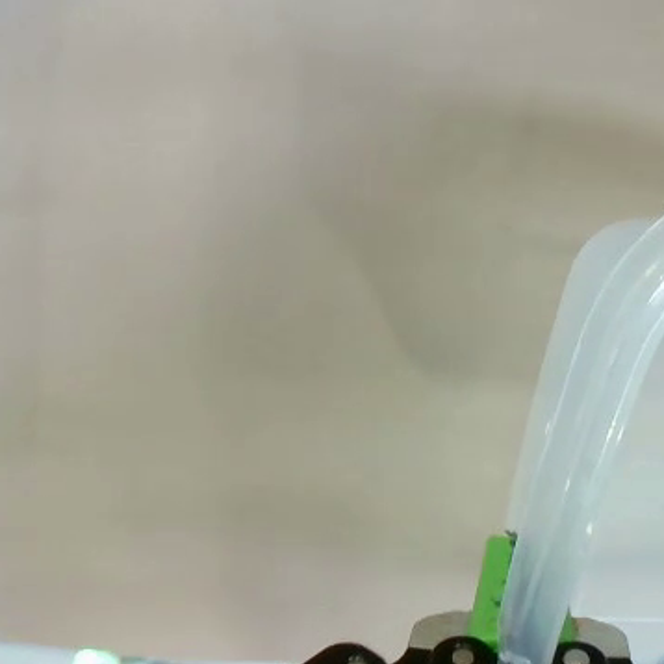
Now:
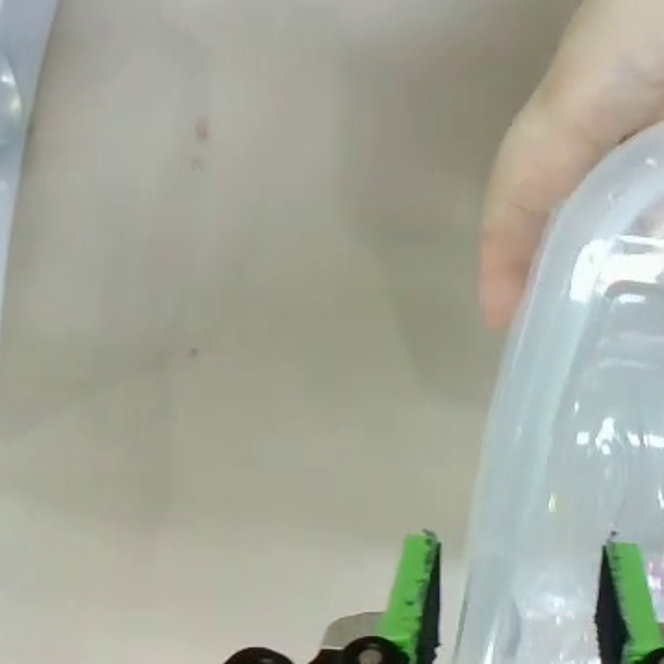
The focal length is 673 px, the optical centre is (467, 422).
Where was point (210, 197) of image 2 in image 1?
out of view
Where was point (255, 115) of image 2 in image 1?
out of view
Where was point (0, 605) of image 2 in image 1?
out of view
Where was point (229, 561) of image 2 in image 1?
[98, 220]
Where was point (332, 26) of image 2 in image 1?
out of view
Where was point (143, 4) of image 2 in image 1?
out of view
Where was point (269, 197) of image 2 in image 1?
out of view
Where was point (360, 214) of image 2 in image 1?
out of view
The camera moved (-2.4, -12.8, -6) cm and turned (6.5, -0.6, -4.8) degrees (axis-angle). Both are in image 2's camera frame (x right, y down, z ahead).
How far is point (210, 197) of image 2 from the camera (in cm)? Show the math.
Match in image 1: out of view, so can't triangulate
Depth by eye: about 24.6 cm
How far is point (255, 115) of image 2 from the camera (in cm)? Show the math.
Match in image 1: out of view, so can't triangulate
Depth by eye: about 24.1 cm
